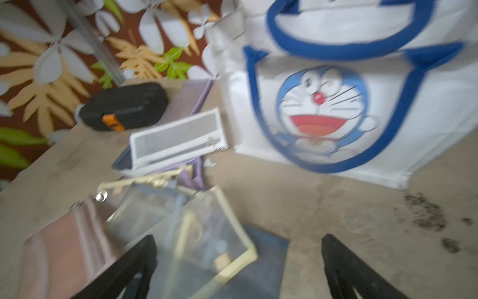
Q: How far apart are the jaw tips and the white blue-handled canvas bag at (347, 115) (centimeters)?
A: Approx. 20.7 centimetres
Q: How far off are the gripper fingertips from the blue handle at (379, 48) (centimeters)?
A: Approx. 19.5 centimetres
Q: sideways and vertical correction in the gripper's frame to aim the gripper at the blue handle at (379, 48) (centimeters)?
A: Right 12.7 centimetres, up 9.6 centimetres
